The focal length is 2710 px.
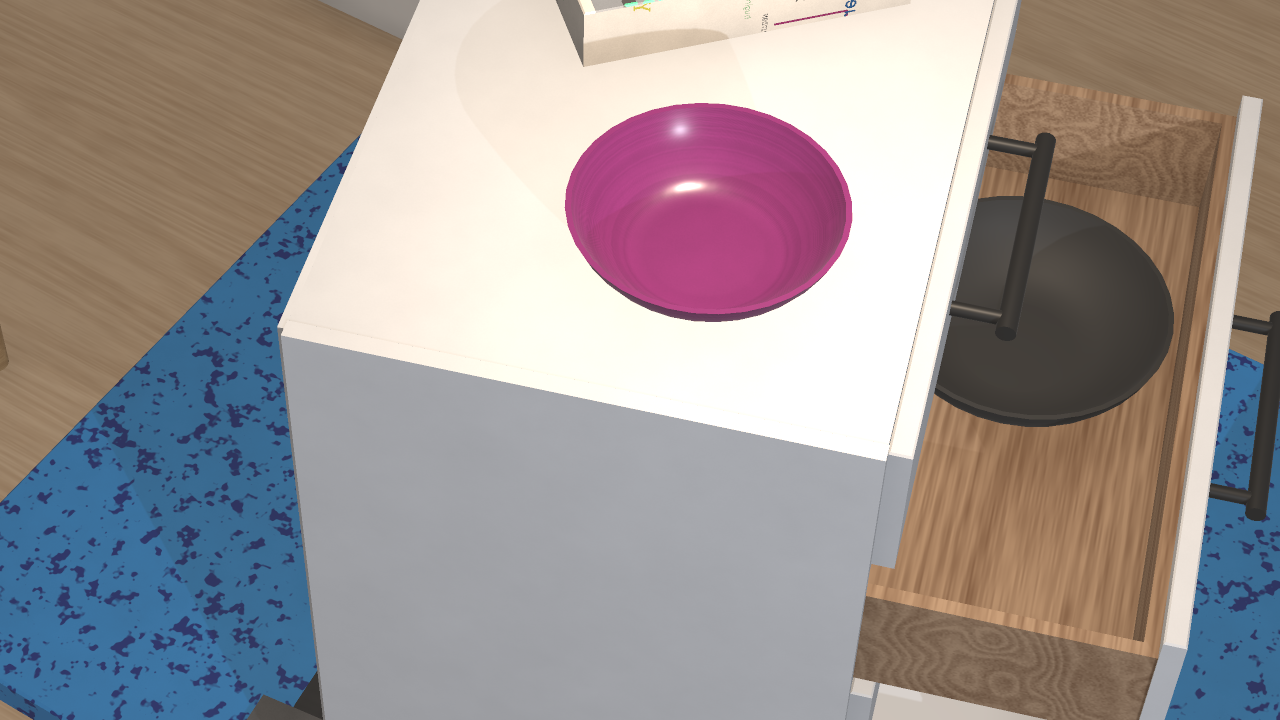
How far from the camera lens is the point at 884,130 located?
138.8 cm

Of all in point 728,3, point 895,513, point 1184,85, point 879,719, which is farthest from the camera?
point 1184,85

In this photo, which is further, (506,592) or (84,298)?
(84,298)

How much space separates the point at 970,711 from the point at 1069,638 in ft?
1.010

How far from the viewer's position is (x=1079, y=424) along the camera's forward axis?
5.016ft

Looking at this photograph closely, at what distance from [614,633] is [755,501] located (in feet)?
0.503

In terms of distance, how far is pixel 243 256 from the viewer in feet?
6.636

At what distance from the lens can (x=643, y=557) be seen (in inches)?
53.35

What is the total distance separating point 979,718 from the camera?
64.76 inches

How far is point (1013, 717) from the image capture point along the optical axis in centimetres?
164.6

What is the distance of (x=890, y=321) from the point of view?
130.6 cm

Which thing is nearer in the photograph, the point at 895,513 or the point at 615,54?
the point at 895,513

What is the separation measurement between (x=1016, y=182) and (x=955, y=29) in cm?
22.9

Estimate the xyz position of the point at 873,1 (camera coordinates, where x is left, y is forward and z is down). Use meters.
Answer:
(-0.124, 1.439, -0.190)

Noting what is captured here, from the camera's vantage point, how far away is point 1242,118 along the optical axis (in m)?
1.564

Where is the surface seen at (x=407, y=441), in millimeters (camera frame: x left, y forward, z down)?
(114, 1329, 40)

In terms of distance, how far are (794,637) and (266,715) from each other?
20.14 inches
